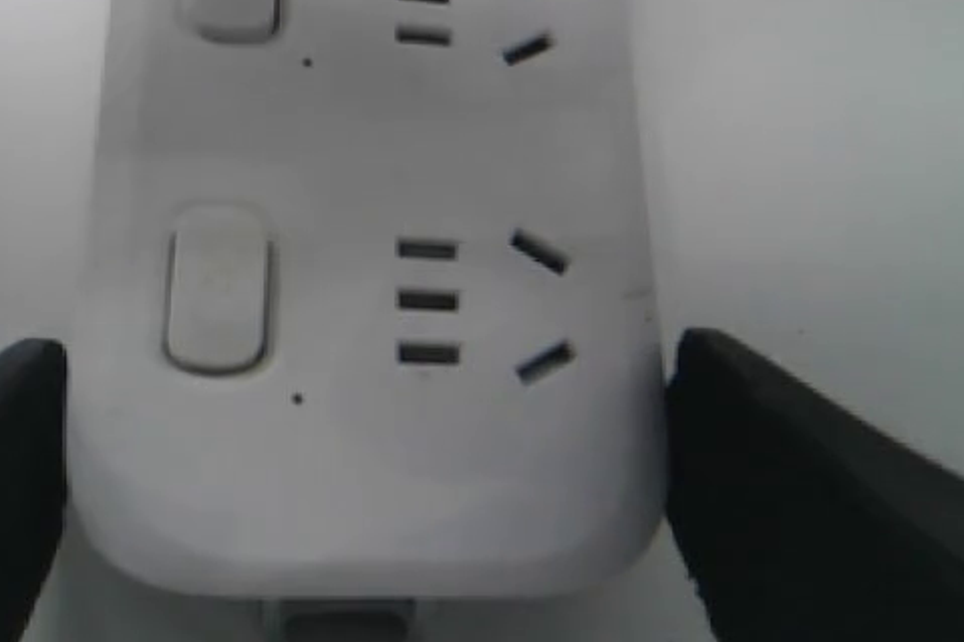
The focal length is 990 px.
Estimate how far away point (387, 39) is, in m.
0.130
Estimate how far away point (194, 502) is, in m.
0.107
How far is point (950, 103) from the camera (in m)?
0.177
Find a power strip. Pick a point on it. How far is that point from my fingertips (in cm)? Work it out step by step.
Where the fingertips would meet: at (372, 446), depth ~ 12.0 cm
Power strip: at (439, 419), depth ~ 11.5 cm
Forward = object depth - fingertip depth = 11.5 - 12.0 = -0.5 cm
Right of the fingertips ~ 0.8 cm
Down from the fingertips ~ -0.4 cm
Distance = sqrt(forward**2 + right**2 + down**2) = sqrt((-0.5)**2 + 0.8**2 + (-0.4)**2) = 1.0 cm
